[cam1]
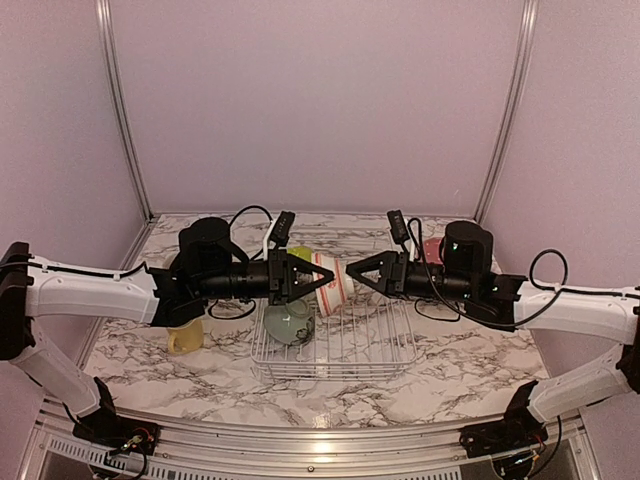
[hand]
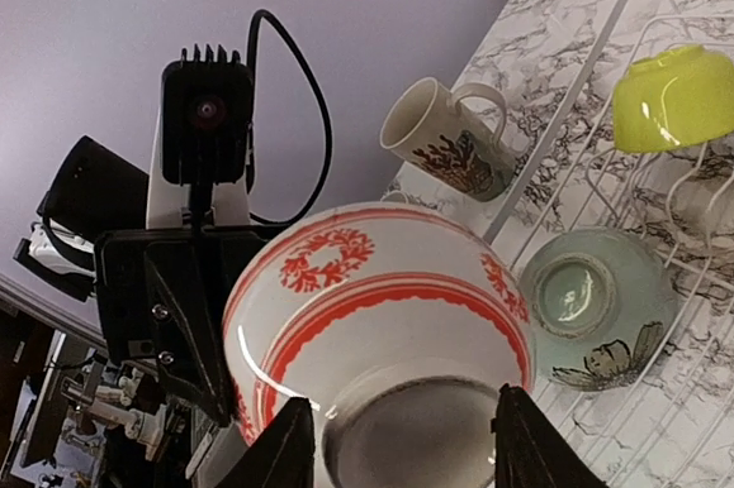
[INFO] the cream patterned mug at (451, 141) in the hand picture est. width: 153 mm
